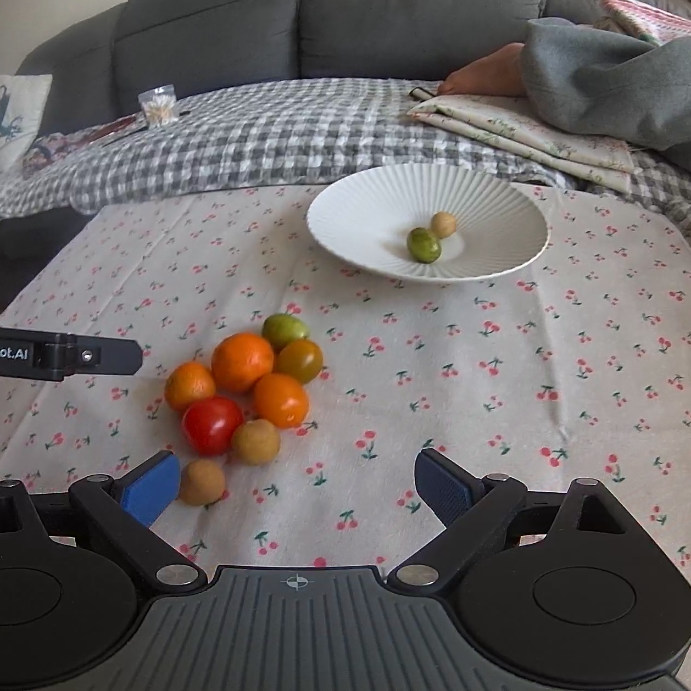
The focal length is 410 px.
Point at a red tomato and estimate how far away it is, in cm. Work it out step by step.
Position in the image: (210, 422)
Edge pixels: (195, 450), (225, 397)
Size in the image = sqrt((225 - 195)^2 + (450 - 397)^2) = 61 px
Actual size ≈ 3.7 cm
Distance = focal length * actual size / size in the image = 410 * 3.7 / 61 = 24.9 cm
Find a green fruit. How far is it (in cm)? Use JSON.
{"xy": [424, 245], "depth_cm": 32.6}
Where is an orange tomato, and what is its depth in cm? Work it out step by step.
Position in the image: (280, 399)
Edge pixels: (255, 385), (306, 414)
Size in the image = sqrt((306 - 255)^2 + (414 - 385)^2) = 59 px
Actual size ≈ 3.6 cm
Distance = focal length * actual size / size in the image = 410 * 3.6 / 59 = 25.0 cm
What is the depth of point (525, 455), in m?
0.21
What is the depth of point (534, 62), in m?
0.38
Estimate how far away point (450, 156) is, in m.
0.43
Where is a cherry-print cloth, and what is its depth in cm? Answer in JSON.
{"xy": [595, 362], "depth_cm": 24.1}
